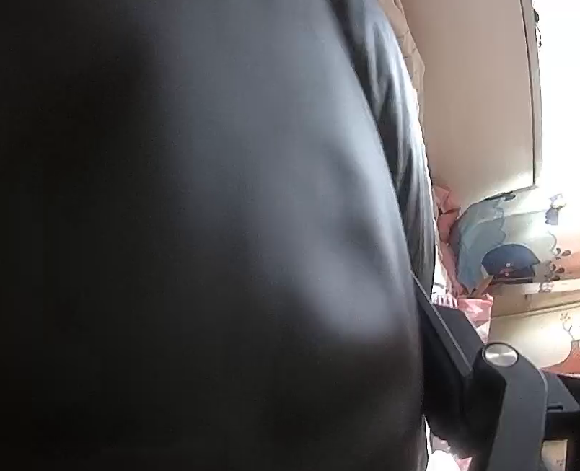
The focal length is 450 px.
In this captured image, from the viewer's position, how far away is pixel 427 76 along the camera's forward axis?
4.042 ft

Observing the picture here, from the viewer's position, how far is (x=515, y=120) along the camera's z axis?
128.8cm

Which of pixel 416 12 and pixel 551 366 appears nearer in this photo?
pixel 416 12

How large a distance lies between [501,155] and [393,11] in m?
0.689

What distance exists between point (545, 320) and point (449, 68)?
4.378ft

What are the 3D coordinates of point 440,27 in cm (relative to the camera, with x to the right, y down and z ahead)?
(44.4, -57.5, 111.8)

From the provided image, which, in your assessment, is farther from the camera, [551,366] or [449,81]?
[551,366]

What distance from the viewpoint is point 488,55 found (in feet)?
3.790

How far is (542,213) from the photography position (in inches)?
54.99

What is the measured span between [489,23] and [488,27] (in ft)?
0.041

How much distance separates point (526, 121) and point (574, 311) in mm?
1082

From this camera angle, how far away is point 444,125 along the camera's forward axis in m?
1.341

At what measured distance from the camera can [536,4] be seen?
3.533 ft

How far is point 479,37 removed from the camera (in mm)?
1121

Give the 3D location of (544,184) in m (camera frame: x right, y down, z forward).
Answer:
(0.918, -0.146, 1.409)

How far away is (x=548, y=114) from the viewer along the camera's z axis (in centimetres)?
132.5

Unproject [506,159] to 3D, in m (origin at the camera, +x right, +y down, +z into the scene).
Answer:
(0.750, -0.232, 1.388)

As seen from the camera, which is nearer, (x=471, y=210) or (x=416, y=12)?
(x=416, y=12)

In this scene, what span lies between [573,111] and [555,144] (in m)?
0.142

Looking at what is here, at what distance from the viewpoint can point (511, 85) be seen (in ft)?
3.959

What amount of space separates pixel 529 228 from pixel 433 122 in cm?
53.2
